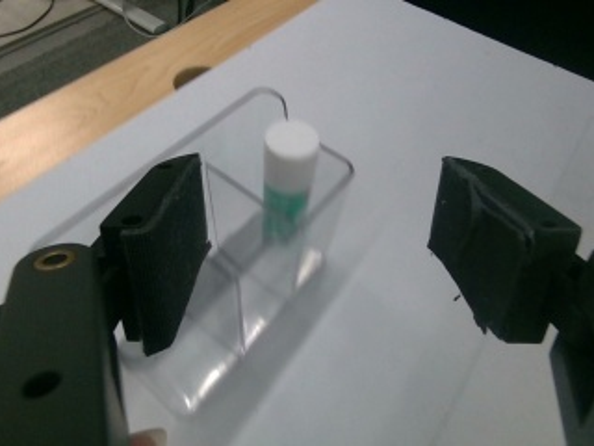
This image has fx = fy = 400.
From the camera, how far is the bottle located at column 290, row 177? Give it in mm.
188

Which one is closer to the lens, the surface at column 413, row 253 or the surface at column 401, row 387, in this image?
surface at column 401, row 387

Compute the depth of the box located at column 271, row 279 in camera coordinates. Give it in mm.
212

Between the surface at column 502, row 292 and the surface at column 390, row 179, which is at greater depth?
surface at column 390, row 179

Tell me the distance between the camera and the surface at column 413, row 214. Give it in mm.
288

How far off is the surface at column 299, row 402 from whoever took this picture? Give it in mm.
211

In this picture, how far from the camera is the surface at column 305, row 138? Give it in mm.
188

